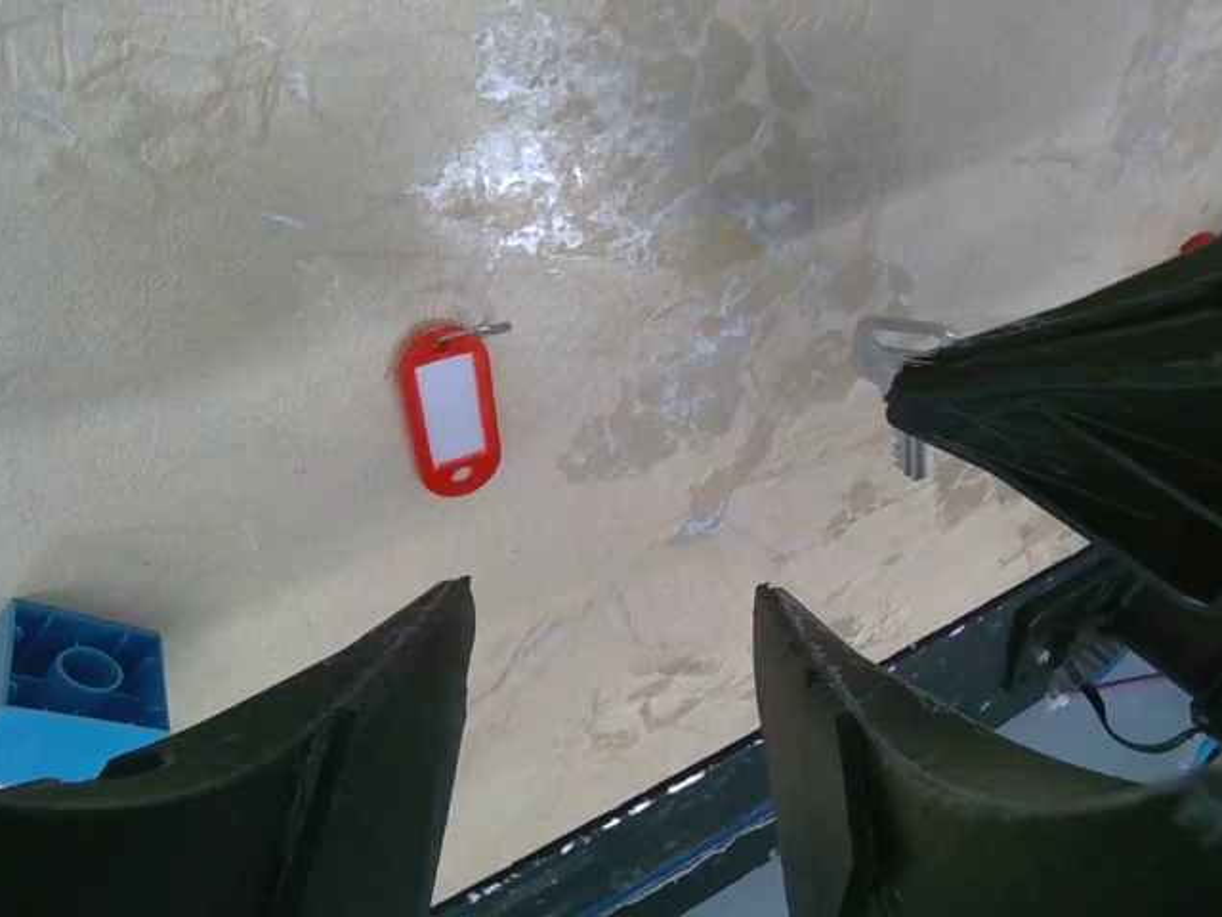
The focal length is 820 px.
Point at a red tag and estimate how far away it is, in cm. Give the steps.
Position in the image: (443, 371)
Opposite edges: (408, 416), (493, 404)
Size in pixels = √((493 − 408)² + (416 − 404)²) = 86 px
True size ≈ 2.1 cm
Distance = focal length × true size / size in pixels = 820 × 2.1 / 86 = 20.0 cm
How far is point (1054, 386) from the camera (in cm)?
16.3
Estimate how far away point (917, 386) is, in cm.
18.6
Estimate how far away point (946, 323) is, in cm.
28.4
